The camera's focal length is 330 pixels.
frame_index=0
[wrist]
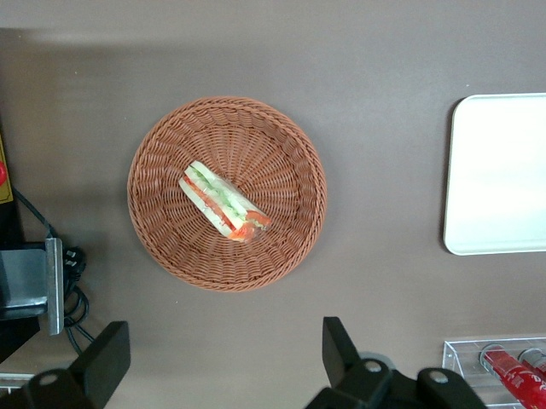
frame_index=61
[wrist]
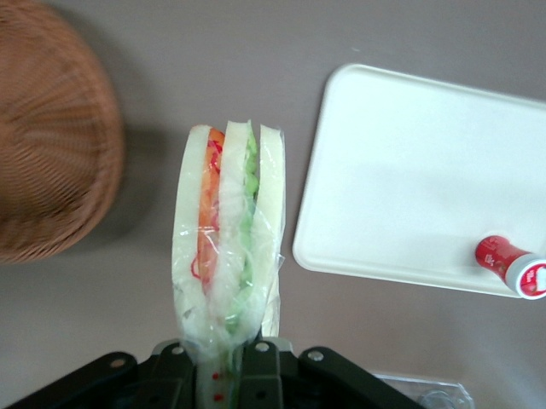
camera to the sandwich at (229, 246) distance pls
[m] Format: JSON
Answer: {"estimate_m": 0.117}
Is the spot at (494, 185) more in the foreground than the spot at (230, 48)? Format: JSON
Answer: {"estimate": false}
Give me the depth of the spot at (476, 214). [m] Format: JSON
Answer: {"estimate_m": 0.452}
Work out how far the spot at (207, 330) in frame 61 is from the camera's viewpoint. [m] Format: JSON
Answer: {"estimate_m": 0.111}
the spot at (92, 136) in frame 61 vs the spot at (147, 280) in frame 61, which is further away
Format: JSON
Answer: {"estimate": "spot at (147, 280) in frame 61"}
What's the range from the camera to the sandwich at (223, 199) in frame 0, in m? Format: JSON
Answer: {"estimate_m": 0.447}
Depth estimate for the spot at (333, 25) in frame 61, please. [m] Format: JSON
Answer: {"estimate_m": 0.375}
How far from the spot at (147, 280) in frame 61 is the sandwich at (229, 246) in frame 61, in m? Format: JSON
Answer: {"estimate_m": 0.387}
